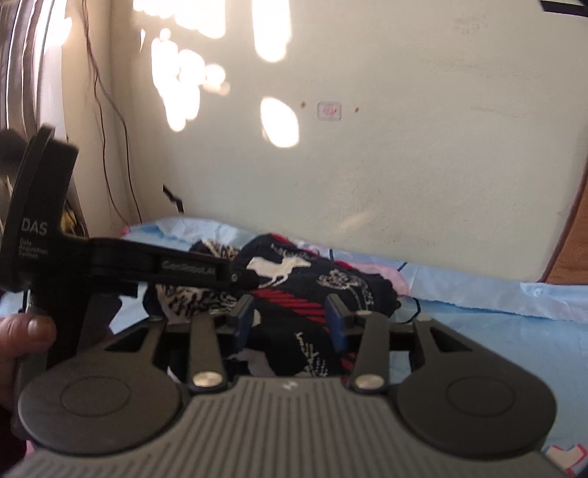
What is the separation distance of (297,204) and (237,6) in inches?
13.21

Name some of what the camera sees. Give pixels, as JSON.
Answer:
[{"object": "knitted garment", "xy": [294, 291]}]

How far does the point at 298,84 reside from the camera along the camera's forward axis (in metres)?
0.326

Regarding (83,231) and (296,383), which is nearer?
(296,383)

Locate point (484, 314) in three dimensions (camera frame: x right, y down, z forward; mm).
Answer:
(222, 88, 259)

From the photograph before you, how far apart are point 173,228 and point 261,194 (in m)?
0.203

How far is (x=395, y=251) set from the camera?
0.363 m

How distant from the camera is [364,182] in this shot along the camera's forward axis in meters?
0.344

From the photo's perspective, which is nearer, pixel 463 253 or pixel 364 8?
pixel 364 8

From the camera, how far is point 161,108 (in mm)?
458

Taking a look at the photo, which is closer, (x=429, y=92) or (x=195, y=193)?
(x=429, y=92)

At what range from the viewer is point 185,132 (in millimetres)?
453

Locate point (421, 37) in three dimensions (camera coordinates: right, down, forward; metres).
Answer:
(0.146, -0.233, 0.230)

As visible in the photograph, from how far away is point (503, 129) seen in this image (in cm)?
23.0

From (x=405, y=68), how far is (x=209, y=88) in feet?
0.998

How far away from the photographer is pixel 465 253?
313mm

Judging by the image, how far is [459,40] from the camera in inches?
8.25

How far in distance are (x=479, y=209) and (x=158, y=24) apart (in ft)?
2.129
